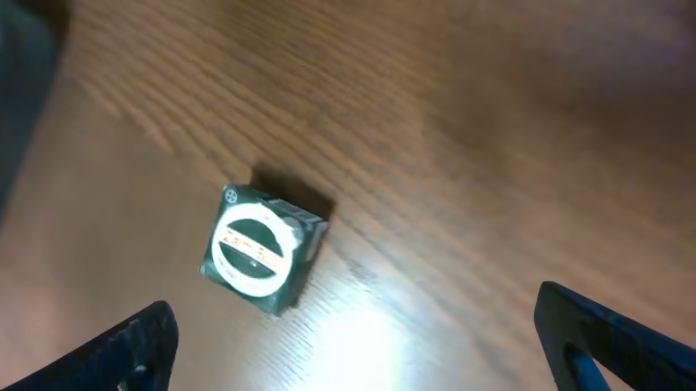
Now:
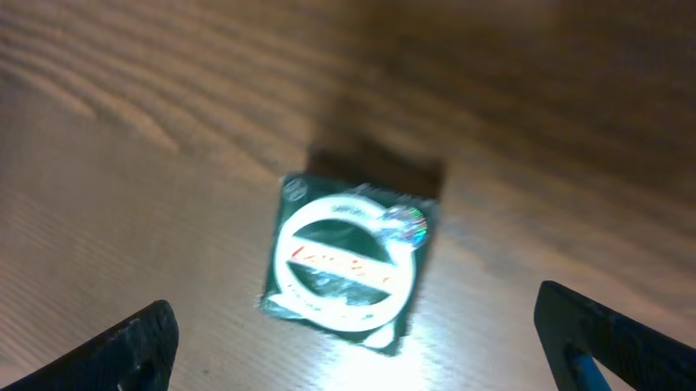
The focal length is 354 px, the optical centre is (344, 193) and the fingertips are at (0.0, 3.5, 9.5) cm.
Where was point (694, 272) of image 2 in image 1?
[472, 294]
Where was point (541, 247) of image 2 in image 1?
[387, 262]
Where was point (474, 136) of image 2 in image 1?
[357, 180]
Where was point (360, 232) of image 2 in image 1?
[266, 231]
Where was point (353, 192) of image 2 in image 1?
[266, 203]
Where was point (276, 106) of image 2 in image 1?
[237, 135]
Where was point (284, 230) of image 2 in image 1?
[221, 221]
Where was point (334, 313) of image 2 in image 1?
[243, 281]
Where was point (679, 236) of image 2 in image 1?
[467, 269]
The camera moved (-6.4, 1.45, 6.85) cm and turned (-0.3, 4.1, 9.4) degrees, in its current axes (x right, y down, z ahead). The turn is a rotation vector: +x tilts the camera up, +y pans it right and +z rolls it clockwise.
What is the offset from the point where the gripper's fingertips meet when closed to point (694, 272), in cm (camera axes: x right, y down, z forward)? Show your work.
Same point in image 1: (472, 294)
Lens distortion: small
Corrected for the turn = (472, 294) rotated by (0.3, -4.1, -9.4) degrees = (458, 270)
Disparity in x = 458 − 694 = -236 px
Pixels from centre = 458 − 344 = 114 px
Depth = (focal length × move right − pixels from centre × move ahead) / disparity = (354 × (-6.4) − 114 × 6.85) / (-236) = (-2265.6 − 780.9) / (-236) = -3046.5 / (-236) = 12.9 cm
Right of the camera = (x − centre x) × depth / focal length = (694 − 344) × 12.9 / 354 = 12.8 cm
Down from the camera = (y − centre y) × depth / focal length = (272 − 193) × 12.9 / 354 = 2.9 cm
Offset = (right, down, depth) − fingertips = (12.8, 2.9, 12.9) − (0.0, 3.5, 9.5) = (12.8, -0.6, 3.4) cm
Would closing now pinch that exact spot? no
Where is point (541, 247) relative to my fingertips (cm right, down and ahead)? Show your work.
Same point in image 1: (387, 262)
Lens distortion: small
Corrected for the turn = (387, 262) rotated by (0.3, -4.1, -9.4) degrees = (372, 254)
Disparity in x = 372 − 541 = -169 px
Pixels from centre = 372 − 344 = 28 px
Depth = (focal length × move right − pixels from centre × move ahead) / disparity = (354 × (-6.4) − 28 × 6.85) / (-169) = (-2265.6 − 191.8) / (-169) = -2457.4 / (-169) = 14.5 cm
Right of the camera = (x − centre x) × depth / focal length = (541 − 344) × 14.5 / 354 = 8.1 cm
Down from the camera = (y − centre y) × depth / focal length = (247 − 193) × 14.5 / 354 = 2.2 cm
Offset = (right, down, depth) − fingertips = (8.1, 2.2, 14.5) − (0.0, 3.5, 9.5) = (8.1, -1.3, 5.0) cm
Would closing now pinch that exact spot? no
